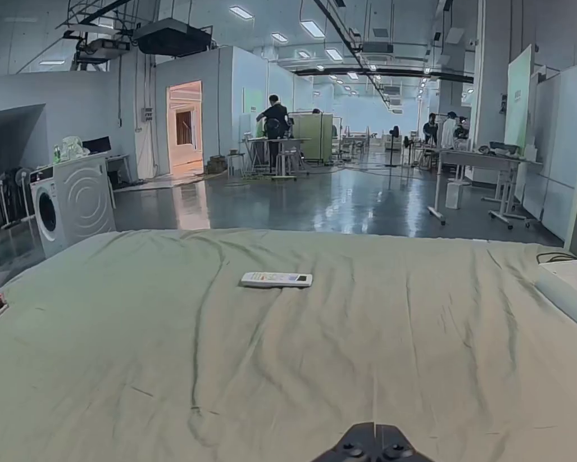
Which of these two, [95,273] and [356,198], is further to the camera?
[356,198]

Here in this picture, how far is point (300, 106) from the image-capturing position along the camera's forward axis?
275.78 inches

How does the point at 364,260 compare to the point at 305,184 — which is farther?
the point at 305,184

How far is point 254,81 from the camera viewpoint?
23.644 ft

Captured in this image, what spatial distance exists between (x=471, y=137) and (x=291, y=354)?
20.405 ft

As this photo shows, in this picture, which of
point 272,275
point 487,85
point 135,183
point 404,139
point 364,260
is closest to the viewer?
point 272,275

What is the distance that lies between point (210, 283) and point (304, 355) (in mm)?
353

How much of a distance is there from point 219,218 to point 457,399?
3493 millimetres

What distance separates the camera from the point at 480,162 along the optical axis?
2.811 m

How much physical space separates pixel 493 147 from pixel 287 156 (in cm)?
386.4

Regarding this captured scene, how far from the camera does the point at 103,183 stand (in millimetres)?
2686

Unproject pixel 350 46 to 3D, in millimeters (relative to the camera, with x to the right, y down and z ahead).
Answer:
(1142, -4307, 6653)

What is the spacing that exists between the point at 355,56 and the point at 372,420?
7.740 m

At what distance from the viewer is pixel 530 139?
9.812 feet

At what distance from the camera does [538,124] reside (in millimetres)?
3018

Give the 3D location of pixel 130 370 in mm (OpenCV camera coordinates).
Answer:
(-266, 203, 452)

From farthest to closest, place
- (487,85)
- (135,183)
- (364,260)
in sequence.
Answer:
(135,183), (487,85), (364,260)

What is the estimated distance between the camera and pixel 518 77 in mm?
3168

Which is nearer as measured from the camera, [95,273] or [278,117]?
[95,273]

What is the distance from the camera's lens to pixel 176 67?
7097 millimetres

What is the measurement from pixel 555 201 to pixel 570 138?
701 mm

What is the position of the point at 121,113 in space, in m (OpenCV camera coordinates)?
(-4.085, -2.887, 6.921)

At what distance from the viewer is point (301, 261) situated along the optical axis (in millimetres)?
828
